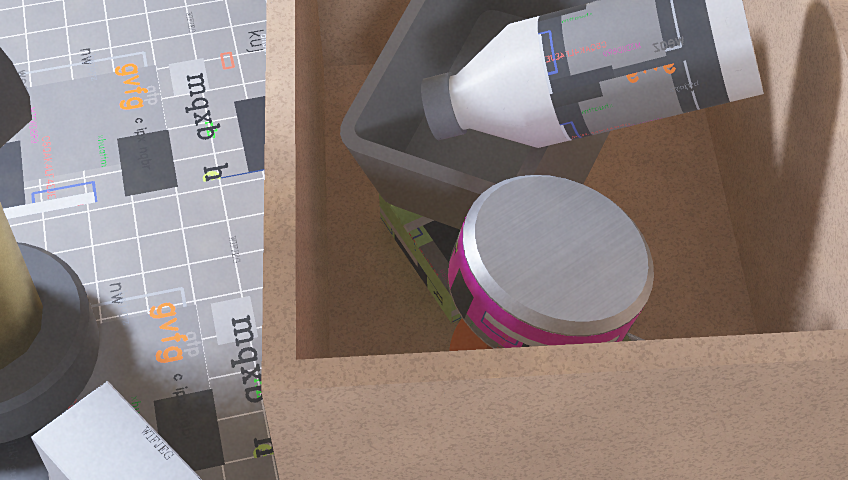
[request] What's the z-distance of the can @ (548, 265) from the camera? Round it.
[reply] about 59 cm
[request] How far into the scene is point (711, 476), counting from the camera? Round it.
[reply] about 58 cm
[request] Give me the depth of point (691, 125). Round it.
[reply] about 87 cm
